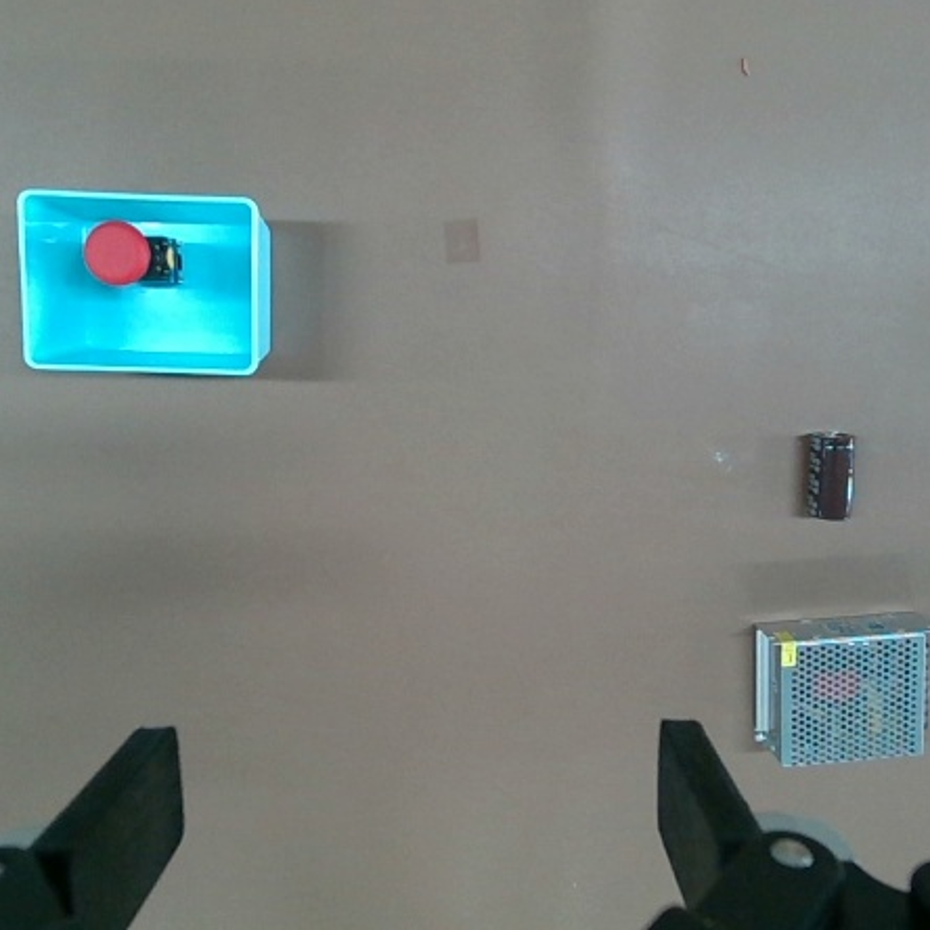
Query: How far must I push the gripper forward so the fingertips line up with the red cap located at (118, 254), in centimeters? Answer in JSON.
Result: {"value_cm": 33.7}
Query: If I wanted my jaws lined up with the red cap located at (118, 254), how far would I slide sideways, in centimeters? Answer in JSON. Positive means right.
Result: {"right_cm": -20.6}
